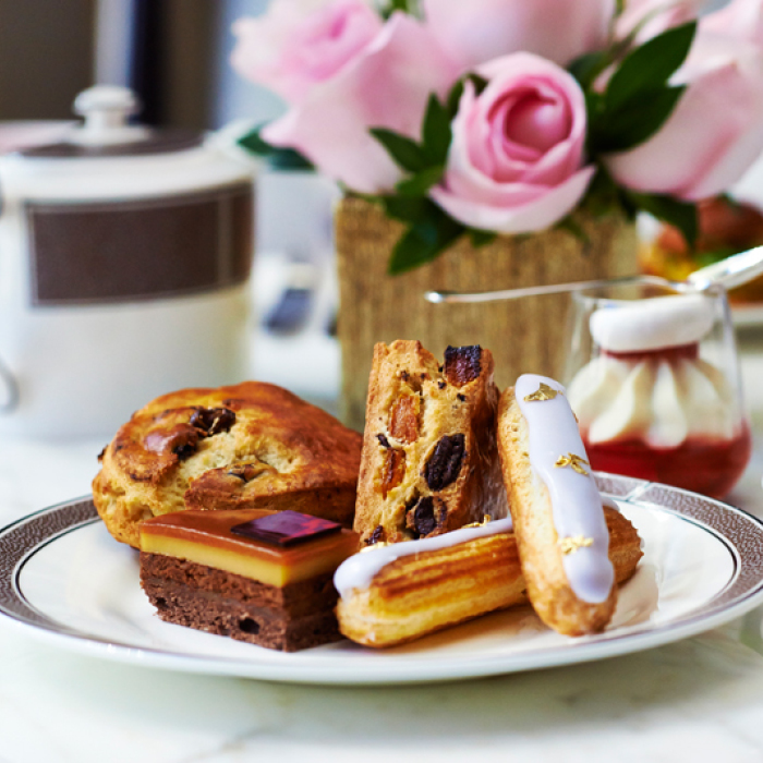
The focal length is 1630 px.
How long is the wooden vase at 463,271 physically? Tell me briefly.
It measures roughly 4.6 inches.
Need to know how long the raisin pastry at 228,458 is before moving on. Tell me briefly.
Estimated 3.1 inches.
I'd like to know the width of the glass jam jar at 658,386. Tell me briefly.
Around 2.2 inches, I'd say.
